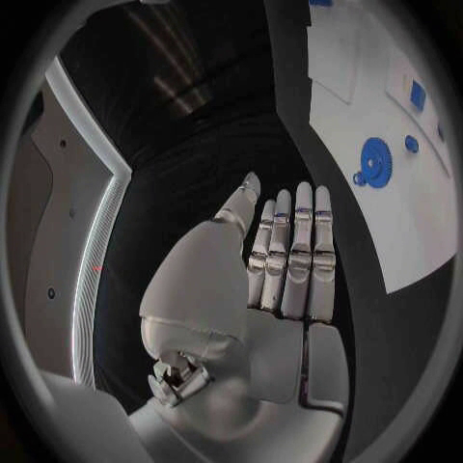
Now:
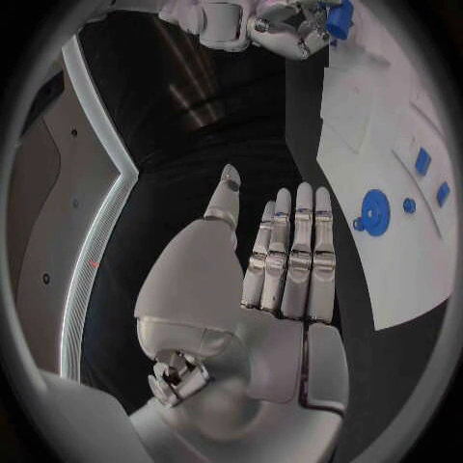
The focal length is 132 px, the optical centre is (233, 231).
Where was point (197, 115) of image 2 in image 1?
[184, 102]
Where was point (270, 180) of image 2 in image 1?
[264, 157]
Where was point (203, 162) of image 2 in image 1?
[194, 148]
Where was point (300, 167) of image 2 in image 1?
[293, 136]
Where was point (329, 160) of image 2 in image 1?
[322, 120]
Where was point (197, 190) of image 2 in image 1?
[191, 177]
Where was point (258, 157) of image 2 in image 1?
[251, 135]
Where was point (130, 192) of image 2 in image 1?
[125, 191]
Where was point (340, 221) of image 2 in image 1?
[340, 182]
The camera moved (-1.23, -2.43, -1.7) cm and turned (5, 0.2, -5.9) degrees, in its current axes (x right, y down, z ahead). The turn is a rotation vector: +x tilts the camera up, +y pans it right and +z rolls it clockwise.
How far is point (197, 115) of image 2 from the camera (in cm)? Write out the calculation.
In image 1: (184, 102)
Lens distortion: too large to triangulate
Estimated depth ≈ 96.6 cm
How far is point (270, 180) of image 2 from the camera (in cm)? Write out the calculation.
In image 1: (264, 157)
Lens distortion: too large to triangulate
Estimated depth ≈ 83.5 cm
